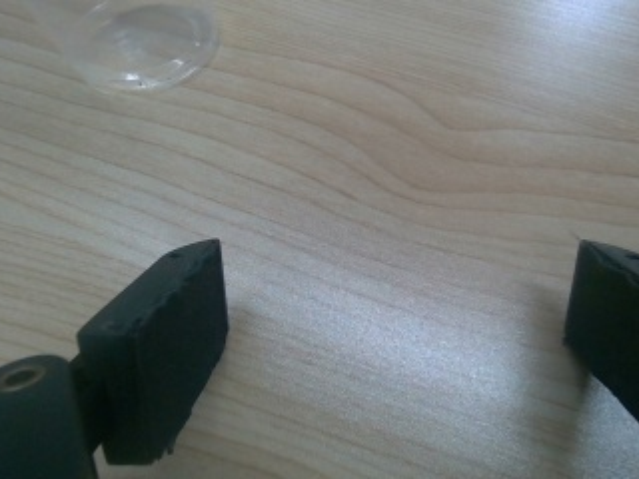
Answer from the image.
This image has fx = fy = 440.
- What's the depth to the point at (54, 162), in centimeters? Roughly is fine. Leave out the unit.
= 13
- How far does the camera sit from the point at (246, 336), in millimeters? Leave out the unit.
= 106
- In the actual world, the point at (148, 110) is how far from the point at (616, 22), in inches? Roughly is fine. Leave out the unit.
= 7
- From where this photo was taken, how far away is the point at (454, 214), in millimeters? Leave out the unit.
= 117
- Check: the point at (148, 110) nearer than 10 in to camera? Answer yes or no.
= Yes
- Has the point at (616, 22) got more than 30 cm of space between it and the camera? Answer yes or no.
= No
